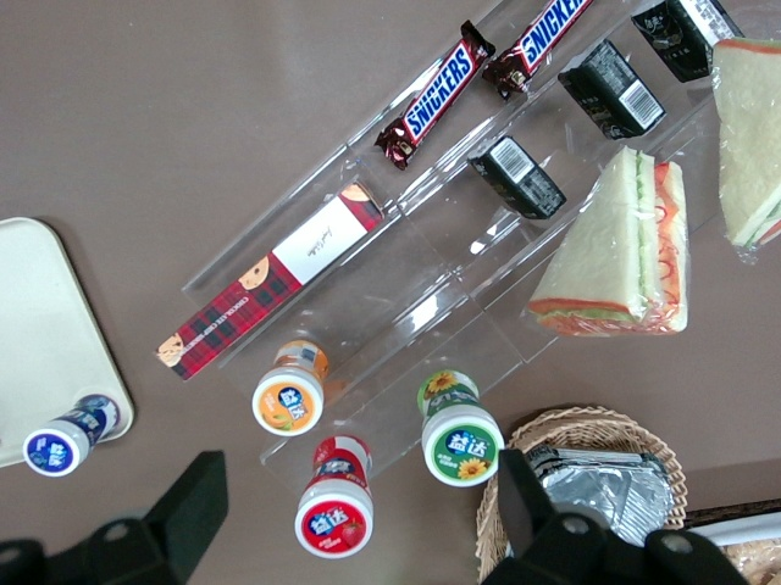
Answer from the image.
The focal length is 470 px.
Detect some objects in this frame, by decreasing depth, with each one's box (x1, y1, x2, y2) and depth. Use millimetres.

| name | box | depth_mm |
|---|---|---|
| wicker basket | [476, 407, 687, 583] | 531 |
| white plastic tray | [0, 218, 134, 467] | 527 |
| silver foil package | [527, 445, 674, 546] | 505 |
| chocolate bar | [375, 21, 495, 169] | 444 |
| chocolate bar | [482, 0, 593, 100] | 433 |
| chocolate bar | [156, 183, 382, 380] | 395 |
| orange capped bottle | [251, 340, 328, 436] | 366 |
| small black box | [469, 135, 566, 219] | 361 |
| small black box | [558, 39, 665, 139] | 344 |
| wrapped sandwich | [713, 38, 781, 251] | 310 |
| wrapped sandwich | [528, 147, 688, 335] | 283 |

